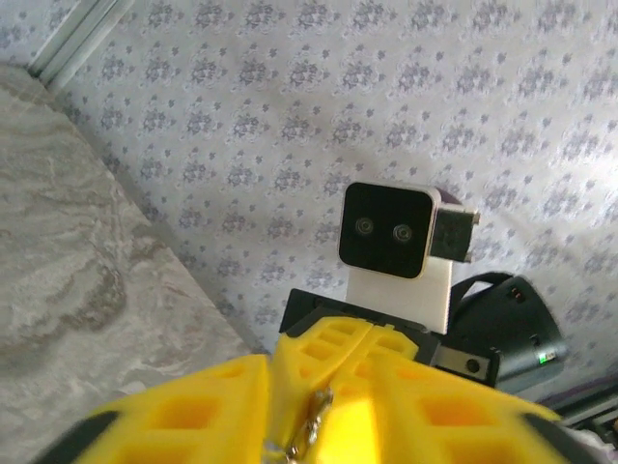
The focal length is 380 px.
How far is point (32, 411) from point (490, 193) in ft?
2.110

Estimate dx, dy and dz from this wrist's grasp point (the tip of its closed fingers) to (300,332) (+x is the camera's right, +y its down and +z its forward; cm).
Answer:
(-0.6, 0.1, 4.6)

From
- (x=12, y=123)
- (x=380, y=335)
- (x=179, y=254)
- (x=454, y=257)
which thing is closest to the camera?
(x=380, y=335)

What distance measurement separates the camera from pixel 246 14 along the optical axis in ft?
2.001

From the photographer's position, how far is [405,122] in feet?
1.977

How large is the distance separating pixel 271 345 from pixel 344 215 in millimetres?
609

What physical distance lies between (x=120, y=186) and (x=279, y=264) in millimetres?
310

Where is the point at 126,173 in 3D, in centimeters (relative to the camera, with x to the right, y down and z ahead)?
(-35.6, -11.2, 71.5)

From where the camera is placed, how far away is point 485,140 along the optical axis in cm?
58.6

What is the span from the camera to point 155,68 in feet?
2.163

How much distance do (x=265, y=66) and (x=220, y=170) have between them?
193 mm

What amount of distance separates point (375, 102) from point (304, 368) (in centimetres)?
55.9

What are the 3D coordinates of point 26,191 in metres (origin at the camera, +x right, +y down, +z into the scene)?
(-0.376, -0.053, 0.490)

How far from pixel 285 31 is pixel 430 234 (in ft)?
1.811

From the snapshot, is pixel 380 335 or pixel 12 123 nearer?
pixel 380 335

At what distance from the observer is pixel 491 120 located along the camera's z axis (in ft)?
1.895

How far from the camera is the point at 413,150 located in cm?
60.9

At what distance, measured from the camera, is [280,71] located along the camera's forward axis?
24.42 inches

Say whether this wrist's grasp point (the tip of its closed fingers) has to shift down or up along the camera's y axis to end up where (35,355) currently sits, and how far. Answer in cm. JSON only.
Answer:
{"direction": "down", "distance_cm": 9.1}

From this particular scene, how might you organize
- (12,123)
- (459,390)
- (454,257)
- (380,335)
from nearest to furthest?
(459,390) < (380,335) < (454,257) < (12,123)

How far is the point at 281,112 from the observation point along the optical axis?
63.6 centimetres

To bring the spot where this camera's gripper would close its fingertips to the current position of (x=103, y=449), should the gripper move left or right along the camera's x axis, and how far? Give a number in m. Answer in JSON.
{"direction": "left", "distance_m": 0.031}

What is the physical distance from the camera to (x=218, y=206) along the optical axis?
0.694 m

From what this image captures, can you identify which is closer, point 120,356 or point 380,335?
point 380,335

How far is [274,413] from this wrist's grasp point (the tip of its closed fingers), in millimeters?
24

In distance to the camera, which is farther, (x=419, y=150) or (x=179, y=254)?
(x=179, y=254)

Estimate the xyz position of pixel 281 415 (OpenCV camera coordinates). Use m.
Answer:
(-0.009, 0.050, 0.104)
